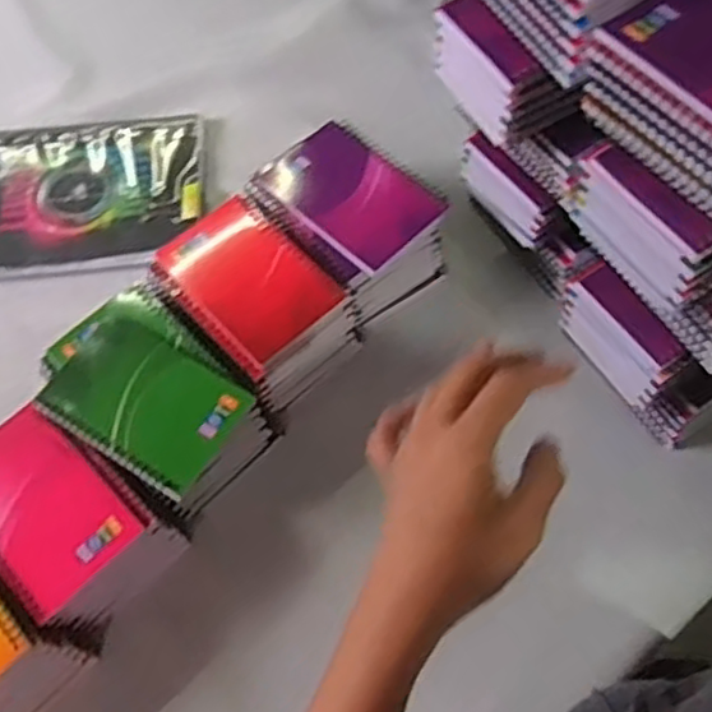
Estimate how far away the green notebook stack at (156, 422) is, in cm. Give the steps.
Endpoints: (75, 325), (233, 482)
Actual span ≈ 16.1 cm
Apparent span = √((233 − 75)² + (482 − 325)²) = 223 px
Focal length ≈ 820 px
Distance from the camera = focal length × actual span ÷ apparent span = 820 × 16.1 ÷ 223 = 59.2 cm
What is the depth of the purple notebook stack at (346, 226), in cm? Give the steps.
Endpoints: (299, 141), (424, 289)
Actual span ≈ 15.7 cm
Apparent span = √((424 − 299)² + (289 − 141)²) = 194 px
Distance from the camera = focal length × actual span ÷ apparent span = 820 × 15.7 ÷ 194 = 66.4 cm
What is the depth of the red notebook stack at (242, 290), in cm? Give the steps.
Endpoints: (194, 222), (326, 370)
Actual span ≈ 15.3 cm
Apparent span = √((326 − 194)² + (370 − 222)²) = 198 px
Distance from the camera = focal length × actual span ÷ apparent span = 820 × 15.3 ÷ 198 = 63.4 cm
